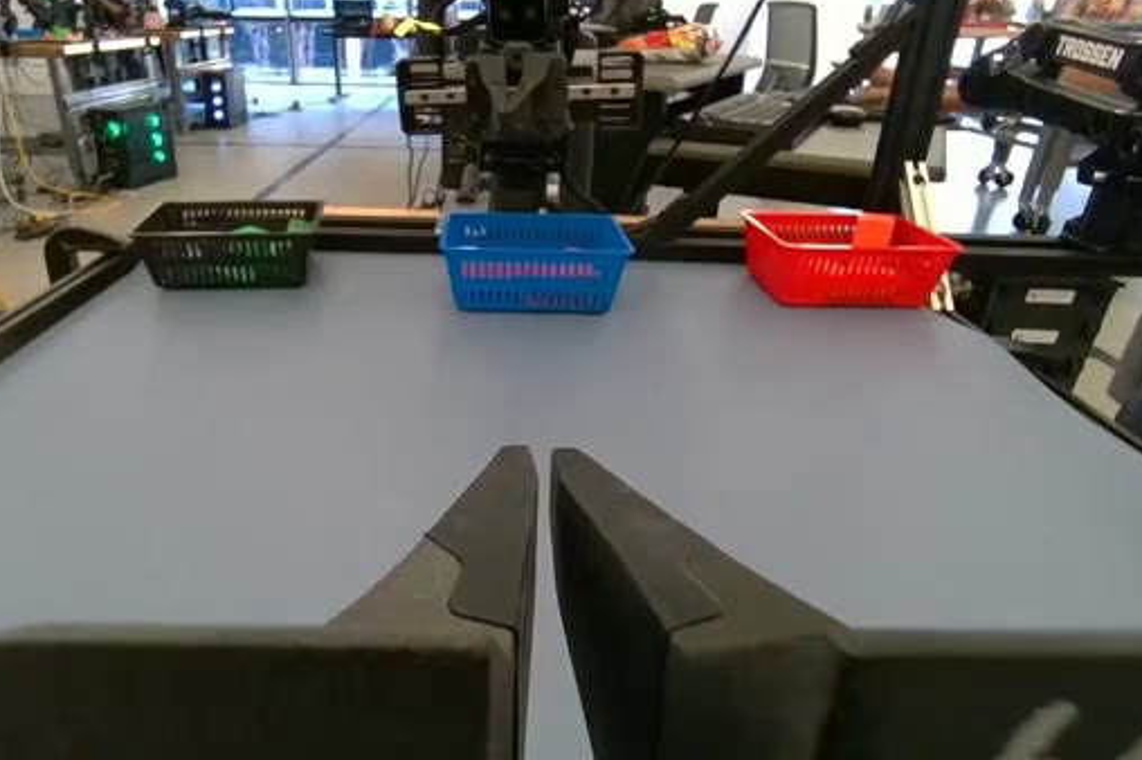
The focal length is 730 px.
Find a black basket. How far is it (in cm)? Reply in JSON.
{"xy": [230, 243], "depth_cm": 61.3}
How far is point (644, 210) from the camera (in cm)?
104.3
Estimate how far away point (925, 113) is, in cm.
66.4
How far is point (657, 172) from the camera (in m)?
0.983
